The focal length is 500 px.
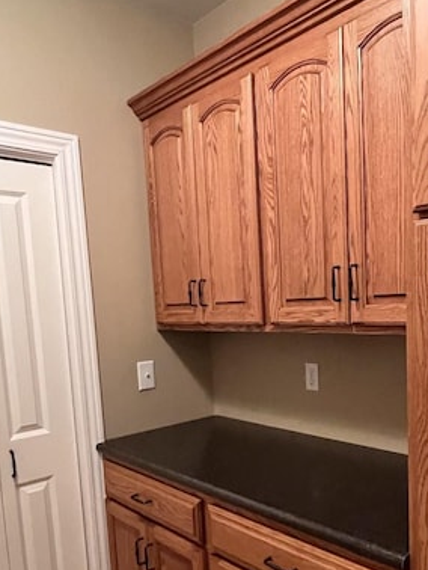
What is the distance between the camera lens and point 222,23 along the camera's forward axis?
8.13 feet

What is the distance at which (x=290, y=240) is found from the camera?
169cm

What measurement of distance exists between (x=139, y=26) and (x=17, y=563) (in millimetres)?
2327

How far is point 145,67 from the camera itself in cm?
248

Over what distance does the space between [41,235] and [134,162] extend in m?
0.54

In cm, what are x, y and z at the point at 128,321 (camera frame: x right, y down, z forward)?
(-36, 19, 231)

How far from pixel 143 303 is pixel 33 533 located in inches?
41.9

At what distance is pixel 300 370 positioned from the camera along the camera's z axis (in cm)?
208

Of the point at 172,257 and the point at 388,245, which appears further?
the point at 172,257

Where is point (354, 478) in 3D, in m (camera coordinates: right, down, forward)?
(0.46, 0.64, 1.52)

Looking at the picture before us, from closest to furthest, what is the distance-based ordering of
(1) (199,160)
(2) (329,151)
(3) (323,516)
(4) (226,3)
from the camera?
1. (3) (323,516)
2. (2) (329,151)
3. (1) (199,160)
4. (4) (226,3)

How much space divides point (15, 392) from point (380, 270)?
1.47 m

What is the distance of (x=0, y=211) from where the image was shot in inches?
81.6

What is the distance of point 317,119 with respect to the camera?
1.60 m

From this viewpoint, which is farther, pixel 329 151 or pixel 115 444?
pixel 115 444

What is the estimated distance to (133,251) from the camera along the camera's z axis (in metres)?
2.35

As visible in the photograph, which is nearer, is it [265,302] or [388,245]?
[388,245]

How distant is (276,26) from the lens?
5.58ft

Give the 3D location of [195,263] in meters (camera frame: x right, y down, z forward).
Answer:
(-0.06, -0.07, 2.11)

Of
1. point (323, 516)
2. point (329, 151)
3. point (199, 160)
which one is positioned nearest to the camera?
point (323, 516)

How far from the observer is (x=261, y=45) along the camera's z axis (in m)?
1.77

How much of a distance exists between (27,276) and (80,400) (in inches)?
21.2

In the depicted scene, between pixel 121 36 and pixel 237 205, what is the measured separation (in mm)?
1029
